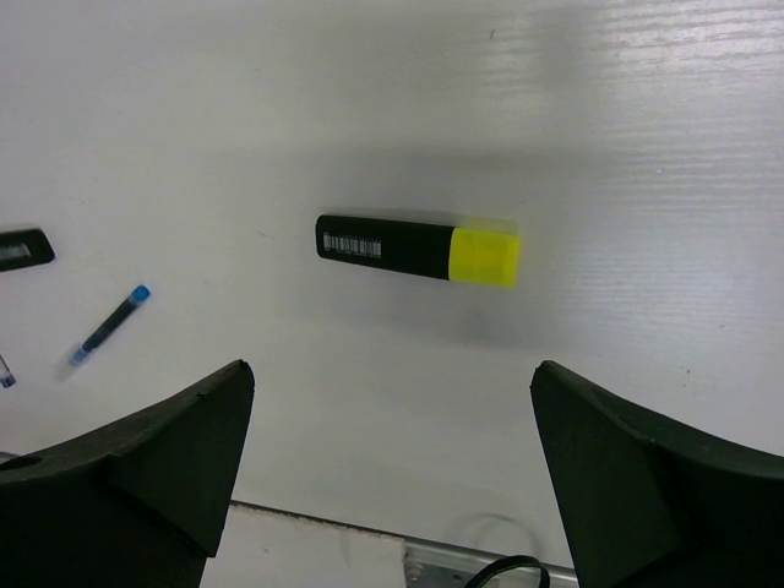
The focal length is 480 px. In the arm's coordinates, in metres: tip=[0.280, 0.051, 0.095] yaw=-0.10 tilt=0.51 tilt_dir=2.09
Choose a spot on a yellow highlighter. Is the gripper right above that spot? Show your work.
Yellow highlighter: at (442, 251)
Spot straight below the gripper: (455, 262)
Error right in the image ≈ -0.007 m
Error up in the image ≈ 0.005 m
Image right, in the arm's axes = (cos(yaw), sin(yaw)) = (cos(-0.10), sin(-0.10)) = (0.995, -0.100)
Image up, in the arm's axes = (-sin(yaw), cos(yaw)) = (0.100, 0.995)
Move = error right × image right + error up × image up = -0.007 × (0.995, -0.100) + 0.005 × (0.100, 0.995) = (-0.006, 0.006) m
Target = tip + move = (0.280, 0.051) + (-0.006, 0.006) = (0.274, 0.057) m
Length of the move = √((-0.006)² + 0.006²) = 0.008 m
Lined up (within 0.02 m)? 0.008 < 0.02, so yes
